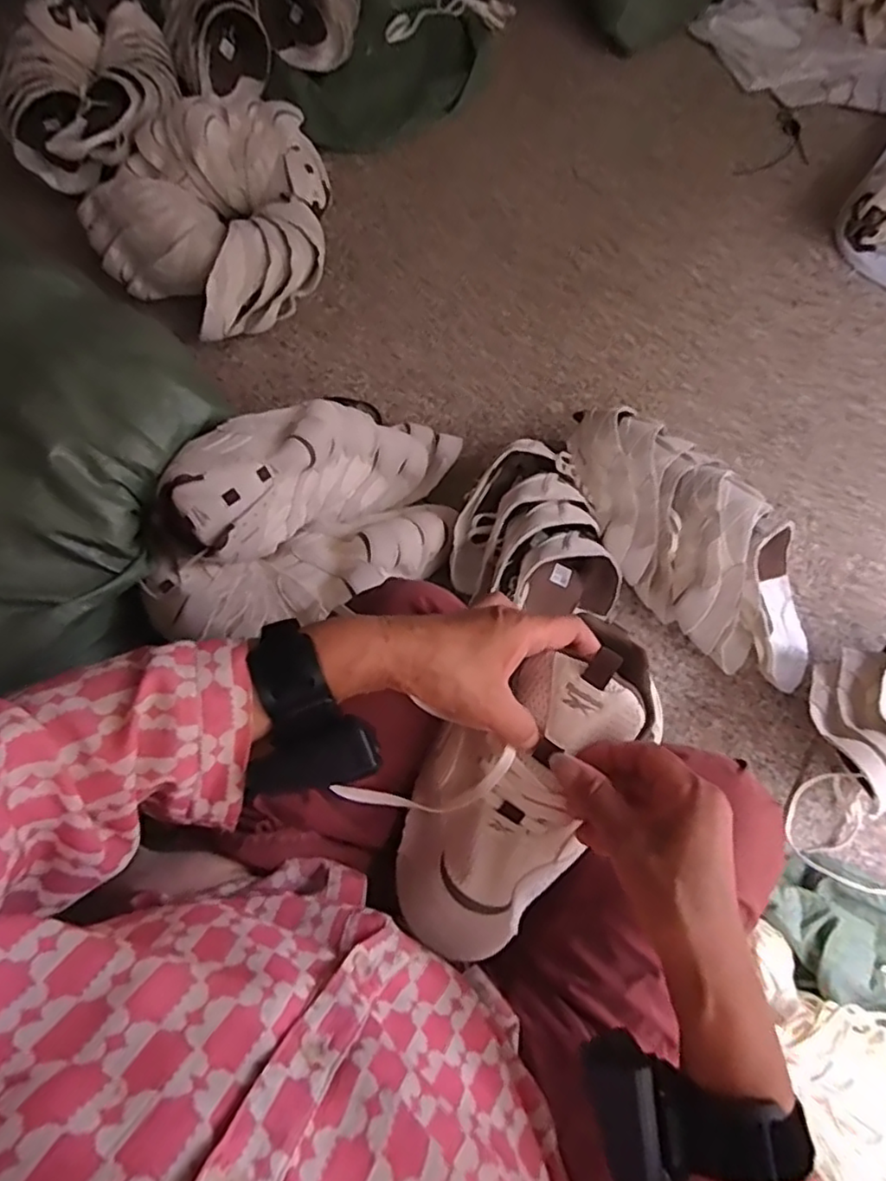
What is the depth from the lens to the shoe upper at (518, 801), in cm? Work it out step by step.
Opposite edges: (637, 645), (406, 927)
True size across the line of sight ≈ 24.0 cm
Apparent size = √((637 − 406)² + (927 − 645)²) = 365 px
Focal length ≈ 640 px
Distance = focal length × true size ÷ apparent size = 640 × 24.0 ÷ 365 = 42.1 cm
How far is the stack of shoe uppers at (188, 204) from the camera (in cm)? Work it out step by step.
Opposite edges: (78, 209), (326, 209)
True size across the line of sight ≈ 40.4 cm
Apparent size = 326 − 78 = 248 px
Distance = focal length × true size ÷ apparent size = 640 × 40.4 ÷ 248 = 104.3 cm
